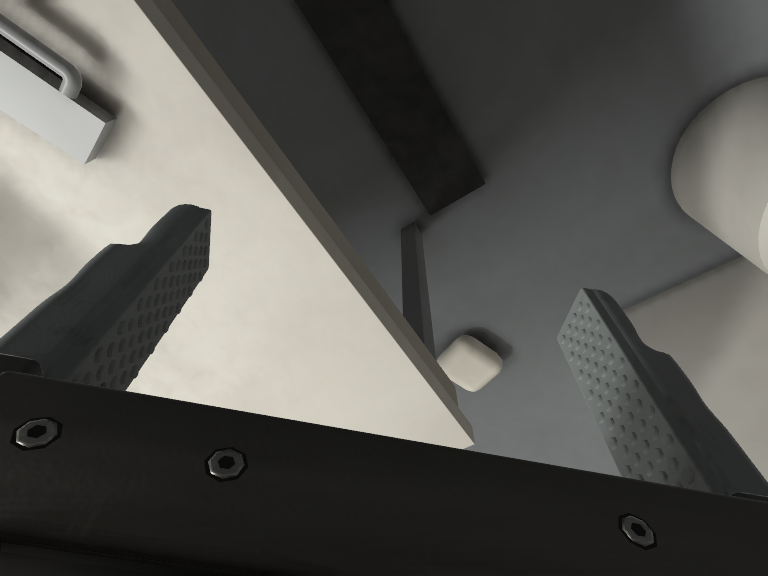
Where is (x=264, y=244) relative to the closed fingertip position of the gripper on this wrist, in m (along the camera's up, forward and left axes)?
(0.050, 0.460, 0.149)

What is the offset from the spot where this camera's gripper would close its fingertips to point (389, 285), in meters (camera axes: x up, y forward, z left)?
(0.004, 1.339, -0.013)

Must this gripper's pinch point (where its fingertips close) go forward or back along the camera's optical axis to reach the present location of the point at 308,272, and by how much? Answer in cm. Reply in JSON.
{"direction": "forward", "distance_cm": 47.8}

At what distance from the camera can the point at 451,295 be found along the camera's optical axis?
150.5 cm

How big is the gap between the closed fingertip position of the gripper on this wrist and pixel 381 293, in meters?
0.61

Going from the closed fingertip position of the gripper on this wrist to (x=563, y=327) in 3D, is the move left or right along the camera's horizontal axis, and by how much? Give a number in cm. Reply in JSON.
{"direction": "right", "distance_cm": 5.3}

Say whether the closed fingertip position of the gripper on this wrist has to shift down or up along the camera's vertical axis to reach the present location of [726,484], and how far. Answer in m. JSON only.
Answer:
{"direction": "down", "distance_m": 0.039}

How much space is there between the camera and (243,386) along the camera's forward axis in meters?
0.73

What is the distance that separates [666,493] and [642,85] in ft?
4.50

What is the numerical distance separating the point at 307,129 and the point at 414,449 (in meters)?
1.29

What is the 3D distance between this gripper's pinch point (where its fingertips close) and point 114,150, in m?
0.53

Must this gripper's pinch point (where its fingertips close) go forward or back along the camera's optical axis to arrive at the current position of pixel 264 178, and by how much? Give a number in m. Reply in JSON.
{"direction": "forward", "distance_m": 0.418}

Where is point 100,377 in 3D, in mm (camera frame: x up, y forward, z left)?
(-16, 90, 51)

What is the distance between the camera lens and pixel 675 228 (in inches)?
54.47

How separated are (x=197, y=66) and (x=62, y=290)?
519 mm

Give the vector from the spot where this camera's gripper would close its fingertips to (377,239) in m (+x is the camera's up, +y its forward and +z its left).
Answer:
(0.134, 1.264, 0.022)

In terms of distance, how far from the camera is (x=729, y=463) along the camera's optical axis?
0.10 metres

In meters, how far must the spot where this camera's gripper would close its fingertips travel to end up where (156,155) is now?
0.50

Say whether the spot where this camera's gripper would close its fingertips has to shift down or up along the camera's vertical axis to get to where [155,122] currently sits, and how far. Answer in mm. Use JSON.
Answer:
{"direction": "up", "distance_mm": 175}

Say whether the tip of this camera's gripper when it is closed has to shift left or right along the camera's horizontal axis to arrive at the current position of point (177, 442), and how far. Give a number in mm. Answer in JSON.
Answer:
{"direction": "left", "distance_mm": 27}
